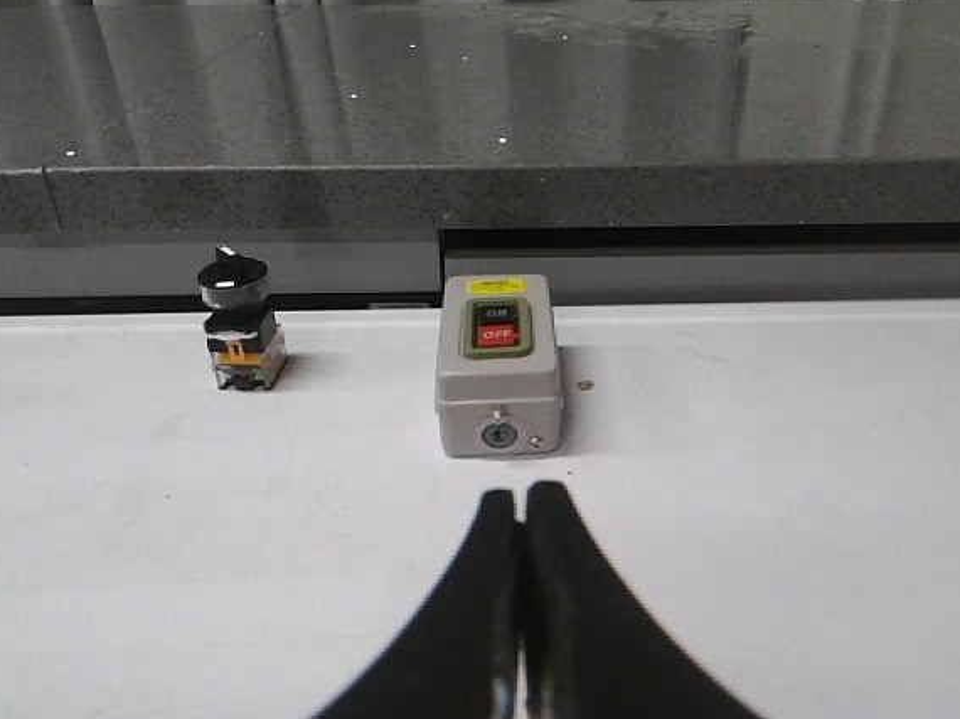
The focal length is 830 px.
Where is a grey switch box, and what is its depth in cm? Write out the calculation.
Position in the image: (501, 366)
Edges: (437, 366), (560, 366)
Apparent span = 560 − 437 = 123 px
True span ≈ 5.6 cm
Distance from the camera = focal length × true span ÷ apparent span = 830 × 5.6 ÷ 123 = 37.8 cm
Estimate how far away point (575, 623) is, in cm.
7.8
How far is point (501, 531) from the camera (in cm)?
9.6
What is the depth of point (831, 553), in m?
0.338
